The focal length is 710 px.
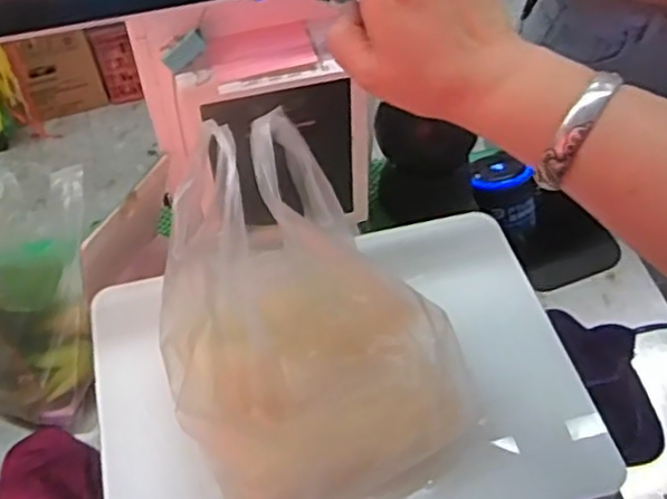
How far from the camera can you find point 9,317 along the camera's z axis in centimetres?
69.5

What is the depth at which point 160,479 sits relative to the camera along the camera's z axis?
497 mm

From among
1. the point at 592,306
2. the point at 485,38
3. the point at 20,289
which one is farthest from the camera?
the point at 592,306

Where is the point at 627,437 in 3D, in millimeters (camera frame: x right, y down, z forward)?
(308, 199, 771)

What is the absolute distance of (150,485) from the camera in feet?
1.61

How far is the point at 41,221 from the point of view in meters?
0.72

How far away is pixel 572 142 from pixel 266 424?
0.23 m

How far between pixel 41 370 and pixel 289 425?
0.40 metres

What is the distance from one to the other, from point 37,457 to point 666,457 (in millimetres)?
657

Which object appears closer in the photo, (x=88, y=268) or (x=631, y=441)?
(x=88, y=268)

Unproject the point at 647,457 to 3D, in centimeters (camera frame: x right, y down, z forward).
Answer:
(32.6, 21.8, 76.5)

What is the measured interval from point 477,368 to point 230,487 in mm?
199

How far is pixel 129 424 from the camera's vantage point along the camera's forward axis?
1.701ft

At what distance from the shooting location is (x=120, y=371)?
546mm

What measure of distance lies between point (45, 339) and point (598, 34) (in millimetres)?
747

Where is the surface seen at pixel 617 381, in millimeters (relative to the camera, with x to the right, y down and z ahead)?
(306, 144, 796)

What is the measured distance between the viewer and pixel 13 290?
0.70m

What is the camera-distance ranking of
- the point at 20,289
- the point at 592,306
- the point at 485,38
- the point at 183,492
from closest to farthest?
the point at 485,38, the point at 183,492, the point at 20,289, the point at 592,306

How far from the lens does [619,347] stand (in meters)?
0.81

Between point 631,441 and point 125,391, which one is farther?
point 631,441

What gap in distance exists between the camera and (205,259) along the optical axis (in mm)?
438

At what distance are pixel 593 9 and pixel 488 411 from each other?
60.3 centimetres

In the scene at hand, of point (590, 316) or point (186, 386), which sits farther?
point (590, 316)
